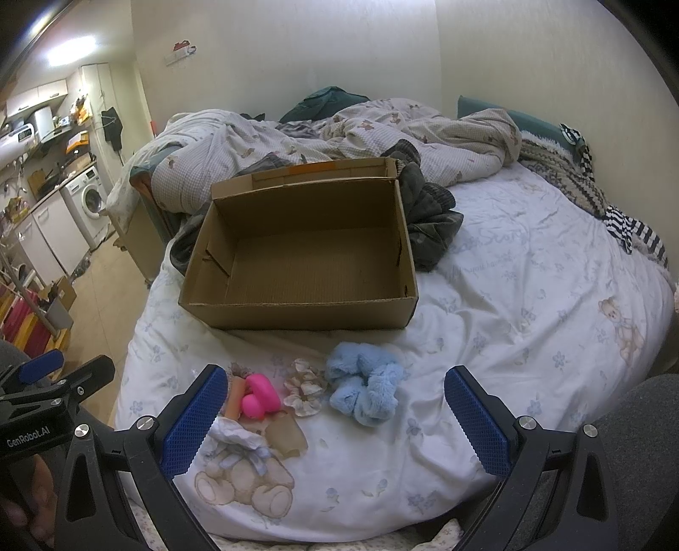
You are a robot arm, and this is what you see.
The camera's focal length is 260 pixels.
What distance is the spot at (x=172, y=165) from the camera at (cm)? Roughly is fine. 51
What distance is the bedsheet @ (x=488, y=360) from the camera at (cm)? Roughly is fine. 28
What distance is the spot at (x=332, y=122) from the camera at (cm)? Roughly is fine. 98
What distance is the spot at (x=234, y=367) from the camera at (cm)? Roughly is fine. 30
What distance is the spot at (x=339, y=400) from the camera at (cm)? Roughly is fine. 25
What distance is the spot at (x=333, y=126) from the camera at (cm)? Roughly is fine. 80
